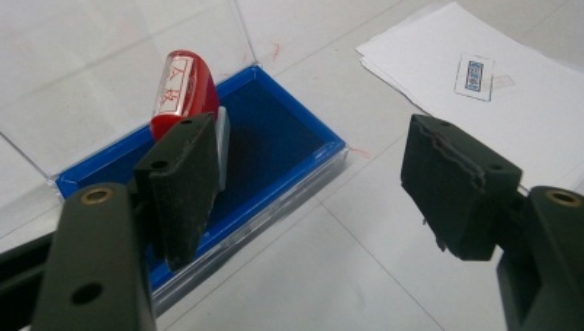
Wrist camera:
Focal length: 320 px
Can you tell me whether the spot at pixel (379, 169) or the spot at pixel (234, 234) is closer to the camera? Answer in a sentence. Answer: Of the spot at pixel (234, 234) and the spot at pixel (379, 169), the one nearer the lens is the spot at pixel (234, 234).
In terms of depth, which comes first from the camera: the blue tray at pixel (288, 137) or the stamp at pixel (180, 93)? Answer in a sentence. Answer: In the depth comparison of the blue tray at pixel (288, 137) and the stamp at pixel (180, 93), the closer one is the stamp.
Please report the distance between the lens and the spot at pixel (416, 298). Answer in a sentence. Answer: From the lens, the spot at pixel (416, 298) is about 150 millimetres away.
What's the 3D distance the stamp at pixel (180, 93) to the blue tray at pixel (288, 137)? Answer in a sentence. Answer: The stamp at pixel (180, 93) and the blue tray at pixel (288, 137) are 67 millimetres apart.
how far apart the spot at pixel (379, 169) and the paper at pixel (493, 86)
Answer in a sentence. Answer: The estimated distance from the paper at pixel (493, 86) to the spot at pixel (379, 169) is 109 millimetres.
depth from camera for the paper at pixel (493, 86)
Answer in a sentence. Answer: Along the camera's viewing axis, the paper at pixel (493, 86) is 217 millimetres out.
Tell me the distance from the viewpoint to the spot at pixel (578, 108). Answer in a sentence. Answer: The depth of the spot at pixel (578, 108) is 207 millimetres.
